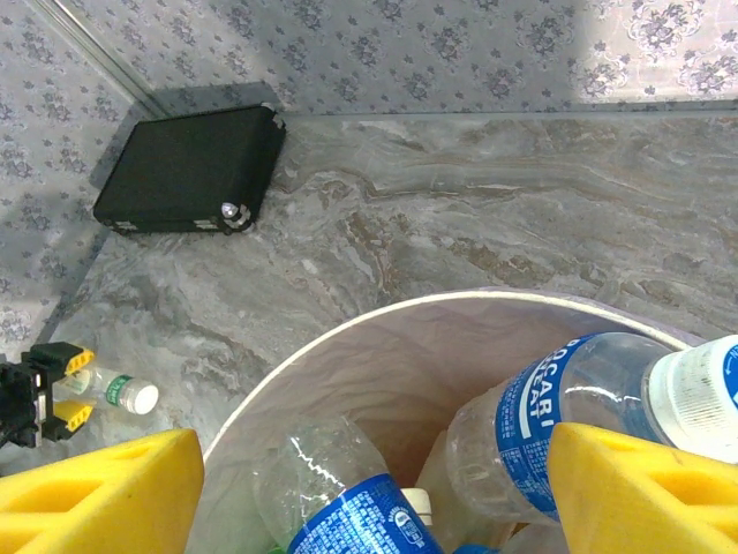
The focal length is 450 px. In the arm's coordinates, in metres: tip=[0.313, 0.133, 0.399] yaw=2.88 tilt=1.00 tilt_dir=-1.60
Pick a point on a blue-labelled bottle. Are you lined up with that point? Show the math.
Blue-labelled bottle: pixel (616, 381)
Going straight down, the gripper lands at: (476, 494)
Gap right in the picture ≈ 0.058 m
Gap up in the picture ≈ 0.025 m
Picture right, in the arm's axes = (cos(yaw), sin(yaw)) = (cos(2.88), sin(2.88)) = (-0.966, 0.259)
Picture up, in the arm's axes = (-sin(yaw), cos(yaw)) = (-0.259, -0.966)
Move = gap right · picture right + gap up · picture up = 0.058 · (-0.966, 0.259) + 0.025 · (-0.259, -0.966) = (-0.063, -0.009) m
Goal = tip + move = (0.313, 0.133) + (-0.063, -0.009) = (0.250, 0.124) m
Distance to move = √((-0.063)² + (-0.009)²) = 0.064 m
Lined up (within 0.02 m)? 0.064 ≥ 0.02, so no
